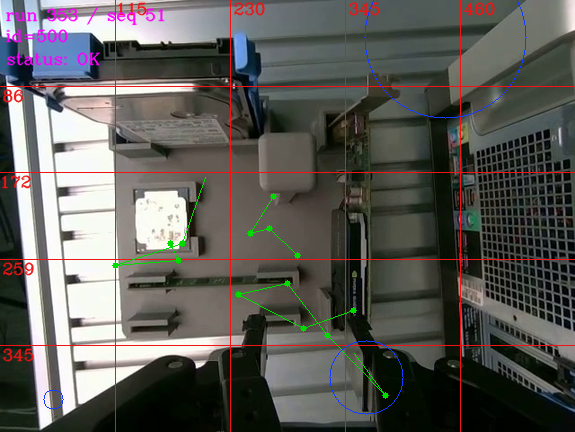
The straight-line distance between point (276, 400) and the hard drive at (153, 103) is twenty-seven centimetres.
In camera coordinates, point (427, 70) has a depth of thirty-two centimetres.
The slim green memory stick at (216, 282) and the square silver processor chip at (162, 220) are seven centimetres apart.
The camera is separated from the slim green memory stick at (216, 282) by thirty centimetres.
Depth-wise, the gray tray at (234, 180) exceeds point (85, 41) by sixteen centimetres.
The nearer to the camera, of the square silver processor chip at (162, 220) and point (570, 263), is point (570, 263).
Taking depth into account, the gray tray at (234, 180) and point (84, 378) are twenty-three centimetres apart.
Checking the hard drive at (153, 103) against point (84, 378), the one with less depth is the hard drive at (153, 103).
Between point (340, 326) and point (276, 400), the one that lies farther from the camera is point (276, 400).
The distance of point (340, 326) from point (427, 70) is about twenty-four centimetres.
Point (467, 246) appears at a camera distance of twenty-nine centimetres.
